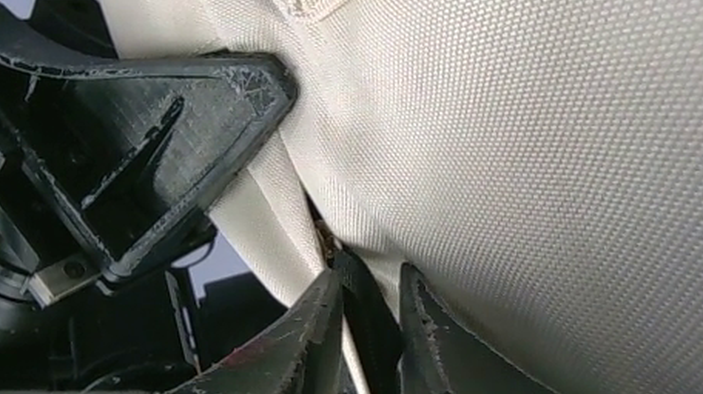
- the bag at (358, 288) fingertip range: 0.007 m.
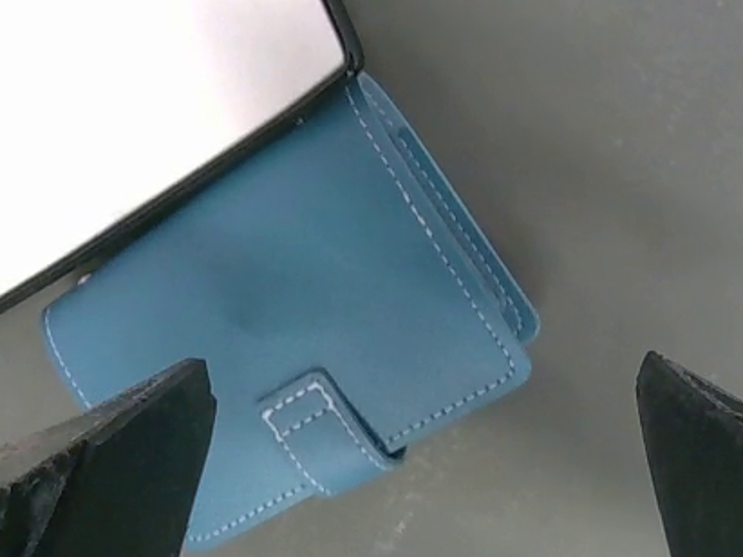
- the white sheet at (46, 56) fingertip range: 0.114 m.
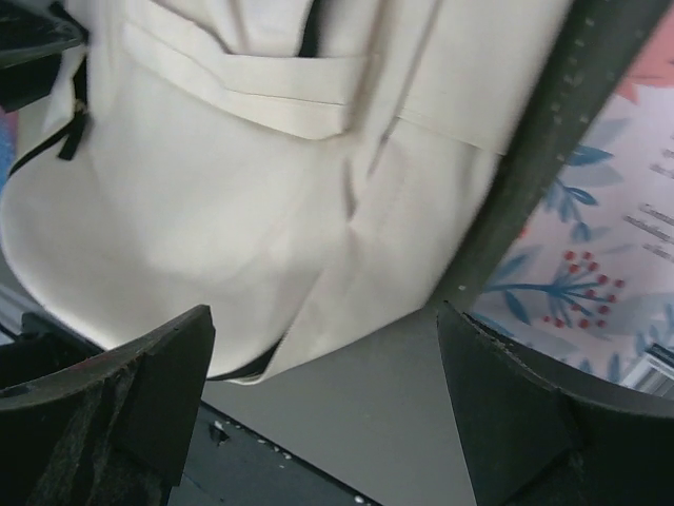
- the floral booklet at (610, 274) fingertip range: 0.093 m.
